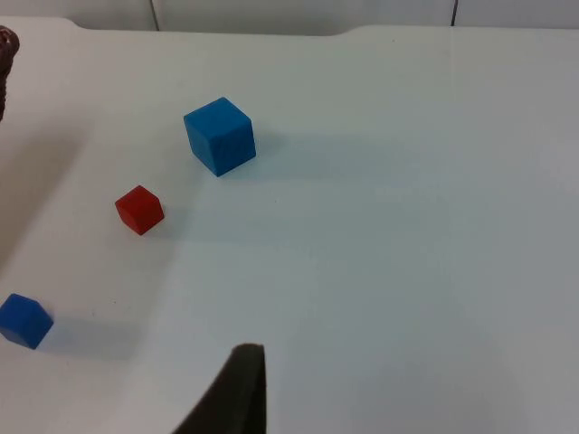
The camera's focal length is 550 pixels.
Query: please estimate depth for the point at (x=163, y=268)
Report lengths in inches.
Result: approximately 19 inches
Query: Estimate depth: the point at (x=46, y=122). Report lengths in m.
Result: approximately 0.63 meters
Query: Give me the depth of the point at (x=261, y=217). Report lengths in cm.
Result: approximately 52 centimeters
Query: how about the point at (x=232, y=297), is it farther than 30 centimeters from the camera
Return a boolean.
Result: true
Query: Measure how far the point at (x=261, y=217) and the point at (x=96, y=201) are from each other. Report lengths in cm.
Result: approximately 17 centimeters
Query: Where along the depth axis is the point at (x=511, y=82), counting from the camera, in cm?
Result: approximately 63 centimeters
